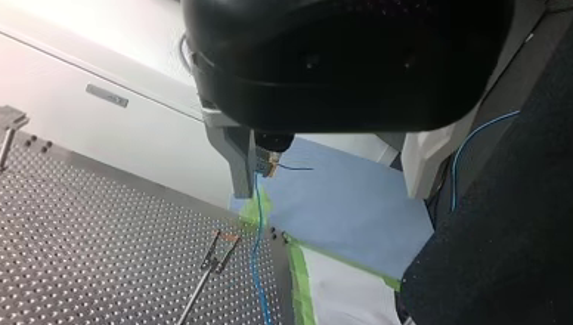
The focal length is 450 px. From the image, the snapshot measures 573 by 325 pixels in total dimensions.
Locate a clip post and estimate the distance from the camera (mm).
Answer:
[206,275], 609 mm

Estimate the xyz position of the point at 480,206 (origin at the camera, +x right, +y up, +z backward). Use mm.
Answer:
(418, -94, -959)

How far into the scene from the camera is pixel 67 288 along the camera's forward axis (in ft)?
1.983

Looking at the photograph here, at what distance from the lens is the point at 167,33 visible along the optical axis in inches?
61.77

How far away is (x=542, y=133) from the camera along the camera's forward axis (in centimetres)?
87.5

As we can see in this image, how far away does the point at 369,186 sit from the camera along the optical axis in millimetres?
1434

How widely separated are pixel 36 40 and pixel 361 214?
1.043 meters

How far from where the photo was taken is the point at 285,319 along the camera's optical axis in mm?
768

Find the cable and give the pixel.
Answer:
(254, 272)

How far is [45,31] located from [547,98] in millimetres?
1360

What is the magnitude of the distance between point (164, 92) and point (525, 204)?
1057 mm

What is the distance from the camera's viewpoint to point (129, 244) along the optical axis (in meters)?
0.750

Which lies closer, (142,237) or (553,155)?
(142,237)

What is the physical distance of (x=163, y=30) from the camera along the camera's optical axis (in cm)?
156.5

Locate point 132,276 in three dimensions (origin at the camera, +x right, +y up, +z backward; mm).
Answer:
(-233, -173, -683)

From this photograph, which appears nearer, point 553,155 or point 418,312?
point 553,155

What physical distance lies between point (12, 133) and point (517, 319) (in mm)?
935

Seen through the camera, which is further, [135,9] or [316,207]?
[135,9]

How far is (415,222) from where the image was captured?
4.568ft
